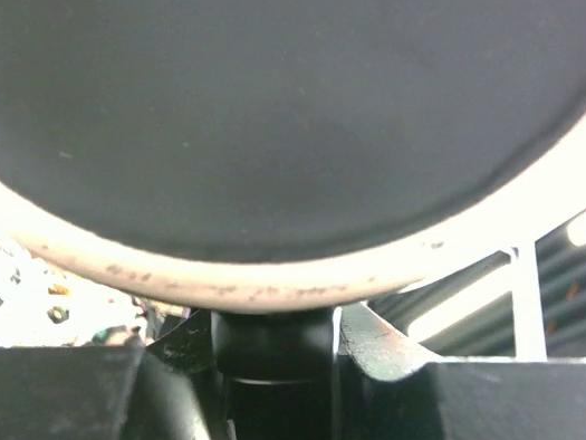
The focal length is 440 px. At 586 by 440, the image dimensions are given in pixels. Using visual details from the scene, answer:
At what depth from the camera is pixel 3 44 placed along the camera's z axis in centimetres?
7.0

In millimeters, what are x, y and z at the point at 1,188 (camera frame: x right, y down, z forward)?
(-48, -5, 70)

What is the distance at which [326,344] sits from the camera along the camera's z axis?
92mm

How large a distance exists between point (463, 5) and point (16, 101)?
2.84 inches

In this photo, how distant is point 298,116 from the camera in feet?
0.23

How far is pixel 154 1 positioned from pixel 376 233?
51 millimetres

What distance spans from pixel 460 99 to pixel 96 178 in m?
0.06

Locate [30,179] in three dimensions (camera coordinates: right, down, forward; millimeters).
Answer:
(-43, -7, 71)

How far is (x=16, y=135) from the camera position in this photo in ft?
0.23

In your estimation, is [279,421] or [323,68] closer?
[323,68]

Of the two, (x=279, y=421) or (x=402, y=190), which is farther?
(x=279, y=421)

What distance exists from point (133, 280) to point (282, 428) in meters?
0.05

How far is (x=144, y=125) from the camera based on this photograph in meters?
0.07

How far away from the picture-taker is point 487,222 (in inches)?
2.51

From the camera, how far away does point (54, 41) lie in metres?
0.07

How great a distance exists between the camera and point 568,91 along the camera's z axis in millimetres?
64

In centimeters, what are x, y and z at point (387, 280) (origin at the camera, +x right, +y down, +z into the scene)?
(1.5, 0.9, 6.8)

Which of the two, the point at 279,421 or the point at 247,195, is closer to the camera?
the point at 247,195

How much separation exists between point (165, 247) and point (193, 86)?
2.6cm

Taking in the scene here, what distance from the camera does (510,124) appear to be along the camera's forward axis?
66mm

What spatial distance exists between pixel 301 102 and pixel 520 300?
810mm
